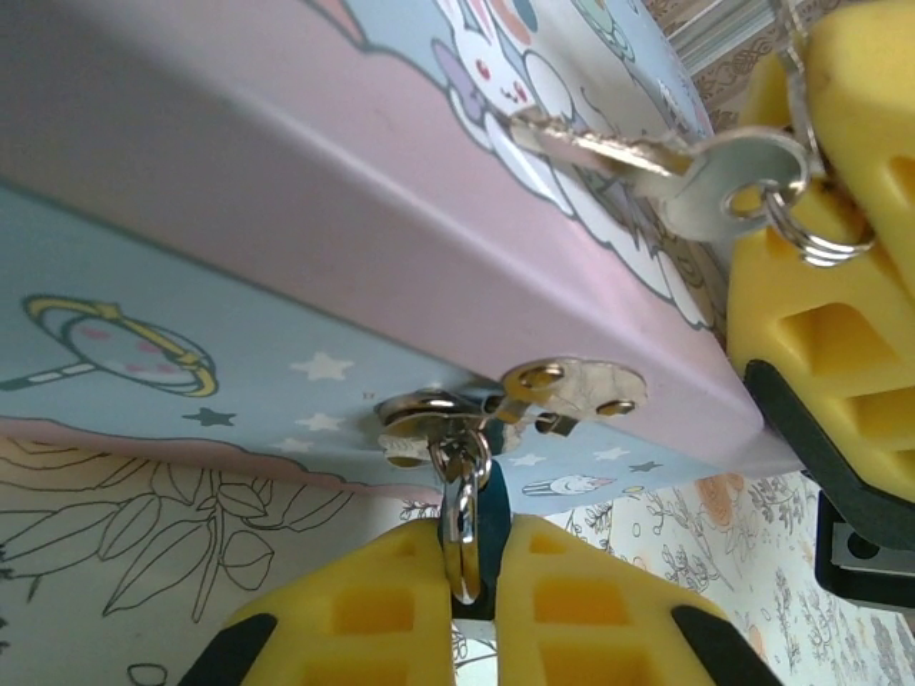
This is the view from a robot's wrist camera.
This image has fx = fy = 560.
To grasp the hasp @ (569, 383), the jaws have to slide right.
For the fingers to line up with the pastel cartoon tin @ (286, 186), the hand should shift 14 mm to the left.
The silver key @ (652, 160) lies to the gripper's right.
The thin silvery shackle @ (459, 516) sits 24 mm from the gripper's fingertips.
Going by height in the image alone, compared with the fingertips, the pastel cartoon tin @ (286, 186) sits higher.
